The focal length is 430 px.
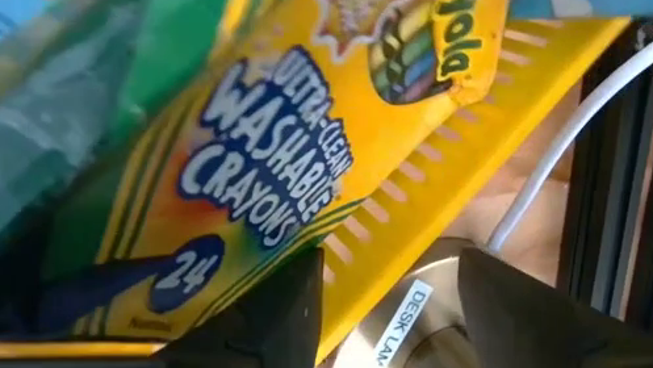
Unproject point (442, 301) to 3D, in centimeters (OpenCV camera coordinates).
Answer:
(4.3, 4.4, 15.5)

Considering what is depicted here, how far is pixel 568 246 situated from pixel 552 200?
25 millimetres

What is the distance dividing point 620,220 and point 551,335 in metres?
0.144

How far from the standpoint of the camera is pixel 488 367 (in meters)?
0.086

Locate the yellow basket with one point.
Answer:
[463,132]

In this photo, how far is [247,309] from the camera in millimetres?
72

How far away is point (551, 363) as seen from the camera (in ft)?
0.206

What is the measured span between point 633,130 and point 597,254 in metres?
0.054

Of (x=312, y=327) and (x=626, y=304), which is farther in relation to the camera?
(x=626, y=304)

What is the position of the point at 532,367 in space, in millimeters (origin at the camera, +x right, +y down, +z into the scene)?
(35, 31, 68)

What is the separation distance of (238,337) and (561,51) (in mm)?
104

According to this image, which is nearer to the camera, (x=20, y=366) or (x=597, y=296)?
(x=20, y=366)

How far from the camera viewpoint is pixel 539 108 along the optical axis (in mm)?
106

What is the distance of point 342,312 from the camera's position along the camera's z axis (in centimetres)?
10.6

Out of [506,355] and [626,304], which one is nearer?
[506,355]

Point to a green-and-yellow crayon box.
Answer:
[280, 132]

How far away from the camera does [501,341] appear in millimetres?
79

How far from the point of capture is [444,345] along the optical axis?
0.152 m

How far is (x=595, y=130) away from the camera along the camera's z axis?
0.554 feet
